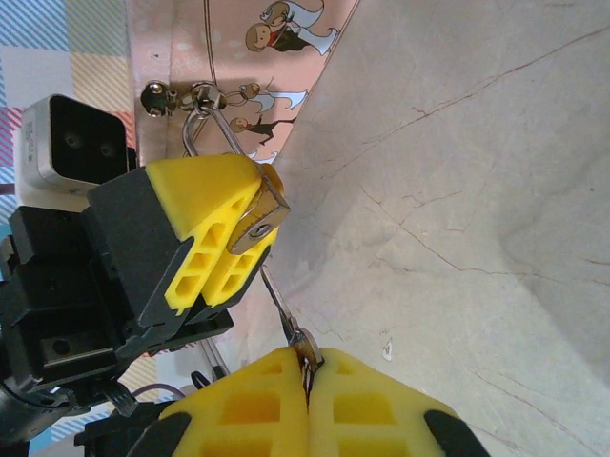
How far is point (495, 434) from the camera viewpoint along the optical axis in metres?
0.108

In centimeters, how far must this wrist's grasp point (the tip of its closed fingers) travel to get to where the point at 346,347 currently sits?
9.6

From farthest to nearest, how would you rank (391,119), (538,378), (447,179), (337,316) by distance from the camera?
(337,316) > (391,119) > (447,179) > (538,378)

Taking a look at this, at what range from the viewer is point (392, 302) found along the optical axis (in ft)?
0.483

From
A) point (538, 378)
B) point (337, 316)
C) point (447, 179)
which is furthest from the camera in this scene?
point (337, 316)

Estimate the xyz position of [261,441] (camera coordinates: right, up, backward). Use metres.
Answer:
(-0.006, -0.033, -0.058)

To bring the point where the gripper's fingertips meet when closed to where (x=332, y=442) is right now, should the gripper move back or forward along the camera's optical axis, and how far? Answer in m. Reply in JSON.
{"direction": "back", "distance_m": 0.037}

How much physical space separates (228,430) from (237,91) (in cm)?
15.5

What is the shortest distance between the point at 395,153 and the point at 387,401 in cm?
9.4

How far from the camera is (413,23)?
0.407ft

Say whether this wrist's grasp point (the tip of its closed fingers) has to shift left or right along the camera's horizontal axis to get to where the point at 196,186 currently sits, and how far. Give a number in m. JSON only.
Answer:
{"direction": "left", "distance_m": 0.039}

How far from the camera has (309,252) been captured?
0.214 m

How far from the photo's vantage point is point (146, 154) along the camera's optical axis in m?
0.196

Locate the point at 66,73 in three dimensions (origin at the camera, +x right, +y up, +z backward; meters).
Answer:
(-0.366, 0.244, -0.579)

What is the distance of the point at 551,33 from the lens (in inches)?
3.34

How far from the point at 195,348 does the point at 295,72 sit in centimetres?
64.9

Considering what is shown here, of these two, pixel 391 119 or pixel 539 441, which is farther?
pixel 391 119

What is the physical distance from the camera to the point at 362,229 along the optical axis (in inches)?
6.39

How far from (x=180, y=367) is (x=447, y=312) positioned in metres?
0.692

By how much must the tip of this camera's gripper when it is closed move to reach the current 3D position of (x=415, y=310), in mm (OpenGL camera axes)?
(40, 6, -42)

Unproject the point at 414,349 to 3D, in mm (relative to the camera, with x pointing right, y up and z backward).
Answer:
(42, -44, -137)

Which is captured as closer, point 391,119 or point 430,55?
point 430,55

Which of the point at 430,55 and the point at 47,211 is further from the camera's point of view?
the point at 47,211

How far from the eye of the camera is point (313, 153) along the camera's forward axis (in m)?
0.199

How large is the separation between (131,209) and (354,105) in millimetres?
99

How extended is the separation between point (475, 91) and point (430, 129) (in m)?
0.019

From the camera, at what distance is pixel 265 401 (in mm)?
72
